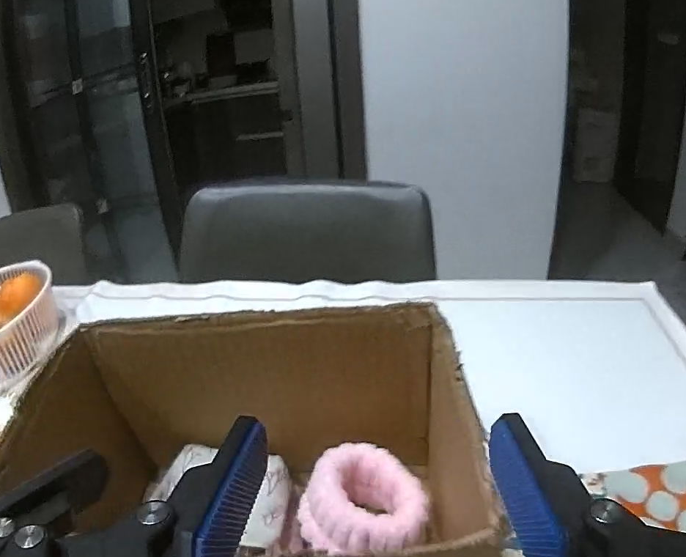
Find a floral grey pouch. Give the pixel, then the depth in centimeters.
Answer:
[275,492], 26.2 centimeters

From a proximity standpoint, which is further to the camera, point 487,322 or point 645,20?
point 645,20

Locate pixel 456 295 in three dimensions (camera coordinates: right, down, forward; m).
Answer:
(0.135, 0.020, 0.524)

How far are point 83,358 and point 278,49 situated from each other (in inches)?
56.63

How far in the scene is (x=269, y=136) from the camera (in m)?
3.200

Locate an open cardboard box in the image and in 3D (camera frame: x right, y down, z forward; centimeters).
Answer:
(297,356), at (-2.7, 4.5, 26.0)

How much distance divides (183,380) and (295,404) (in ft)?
0.244

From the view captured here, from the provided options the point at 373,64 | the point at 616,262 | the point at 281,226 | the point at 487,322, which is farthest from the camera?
the point at 616,262

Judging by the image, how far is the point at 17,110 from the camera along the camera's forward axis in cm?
146.8

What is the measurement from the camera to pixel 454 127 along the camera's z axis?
1.222m

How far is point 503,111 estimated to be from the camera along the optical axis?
3.840 ft

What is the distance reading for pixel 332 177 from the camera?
1.468 metres

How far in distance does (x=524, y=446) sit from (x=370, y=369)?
0.172 metres

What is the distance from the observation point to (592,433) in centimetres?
32.0

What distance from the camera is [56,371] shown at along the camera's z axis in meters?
0.228

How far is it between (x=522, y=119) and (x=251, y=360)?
3.890 ft

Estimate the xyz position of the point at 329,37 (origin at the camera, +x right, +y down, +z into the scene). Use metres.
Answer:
(-0.052, -0.733, 1.234)

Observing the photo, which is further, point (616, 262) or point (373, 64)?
point (616, 262)

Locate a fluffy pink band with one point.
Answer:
(363, 495)

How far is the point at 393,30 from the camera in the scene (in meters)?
1.110
